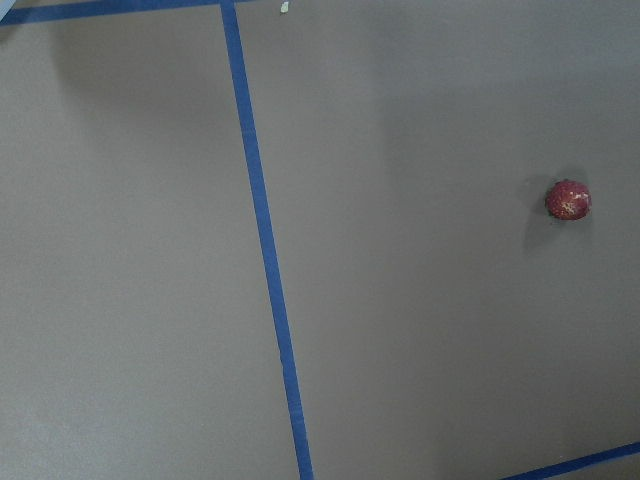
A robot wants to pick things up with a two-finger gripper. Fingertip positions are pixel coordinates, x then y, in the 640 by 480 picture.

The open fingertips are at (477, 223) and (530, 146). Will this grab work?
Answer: No

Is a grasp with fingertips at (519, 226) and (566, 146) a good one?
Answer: No

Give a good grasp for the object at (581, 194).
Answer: [[521, 200], [597, 196]]

